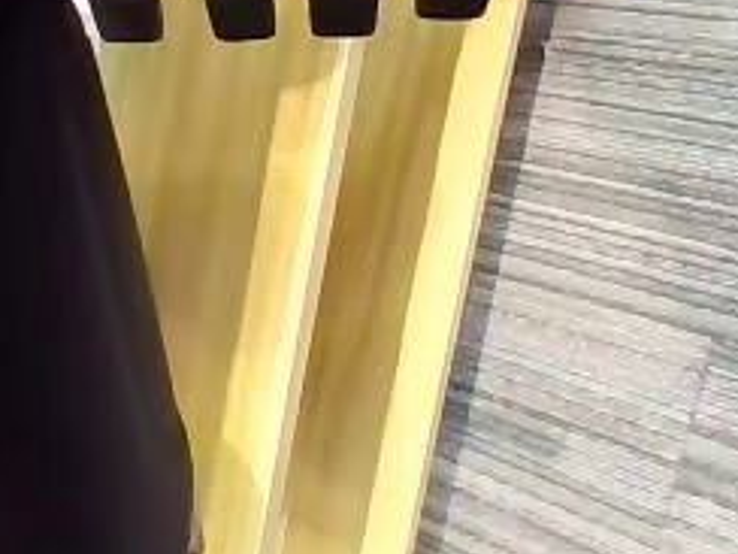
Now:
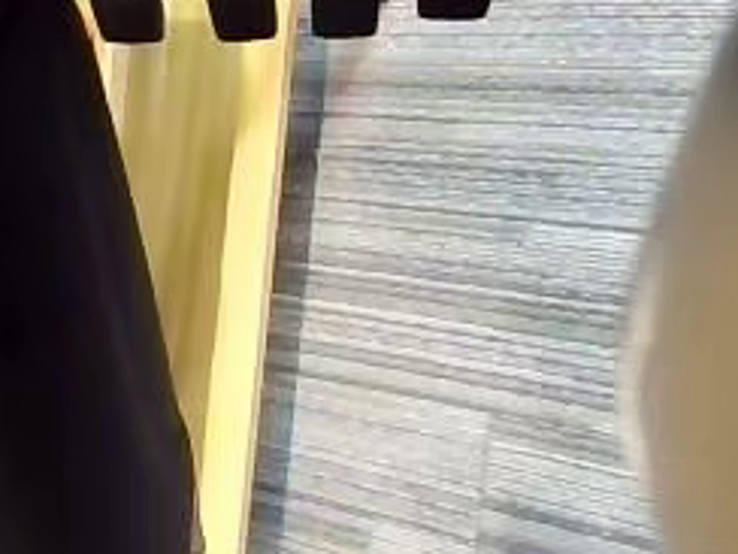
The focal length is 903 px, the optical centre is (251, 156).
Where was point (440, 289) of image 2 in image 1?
[671, 201]
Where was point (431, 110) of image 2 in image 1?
[684, 6]
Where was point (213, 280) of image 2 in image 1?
[429, 169]
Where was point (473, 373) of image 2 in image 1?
[697, 294]
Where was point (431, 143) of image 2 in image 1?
[681, 41]
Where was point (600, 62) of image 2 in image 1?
out of view
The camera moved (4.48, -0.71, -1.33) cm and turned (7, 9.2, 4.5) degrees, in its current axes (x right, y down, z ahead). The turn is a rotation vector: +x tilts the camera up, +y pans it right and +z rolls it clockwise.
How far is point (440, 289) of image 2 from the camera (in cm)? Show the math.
Same point in image 1: (671, 201)
Lens distortion: small
Without the rotation = (671, 201) rotated by (-7, -9.2, -4.5) degrees = (515, 281)
Disparity in x = 515 - 440 = 75 px
Pixels from centre = 515 - 251 = 264 px
Depth = (focal length * move right - pixels from centre * move ahead) / disparity = (903 * 4.48 - 264 * (-1.33)) / 75 = (4045.44 - (-351.12)) / 75 = 4396.56 / 75 = 58.6 cm
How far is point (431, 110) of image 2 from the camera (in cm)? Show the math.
Same point in image 1: (684, 6)
Lens distortion: small
Without the rotation = (684, 6) rotated by (-7, -9.2, -4.5) degrees = (505, 98)
Disparity in x = 505 - 431 = 74 px
Pixels from centre = 505 - 251 = 254 px
Depth = (focal length * move right - pixels from centre * move ahead) / disparity = (903 * 4.48 - 254 * (-1.33)) / 74 = (4045.44 - (-337.82)) / 74 = 4383.26 / 74 = 59.2 cm
